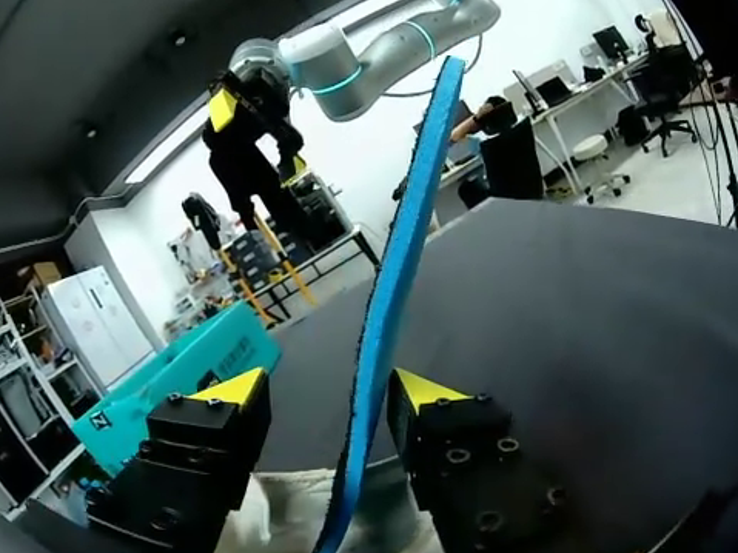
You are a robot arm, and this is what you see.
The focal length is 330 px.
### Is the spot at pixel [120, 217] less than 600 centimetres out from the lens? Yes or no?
Yes

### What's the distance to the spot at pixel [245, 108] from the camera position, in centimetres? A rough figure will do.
32 centimetres

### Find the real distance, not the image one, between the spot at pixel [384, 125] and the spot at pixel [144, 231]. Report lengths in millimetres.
3063 millimetres

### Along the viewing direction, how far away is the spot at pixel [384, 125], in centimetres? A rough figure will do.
293 centimetres

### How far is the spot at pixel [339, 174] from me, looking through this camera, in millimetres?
3053 millimetres

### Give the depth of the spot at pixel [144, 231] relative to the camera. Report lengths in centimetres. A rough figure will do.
324 centimetres

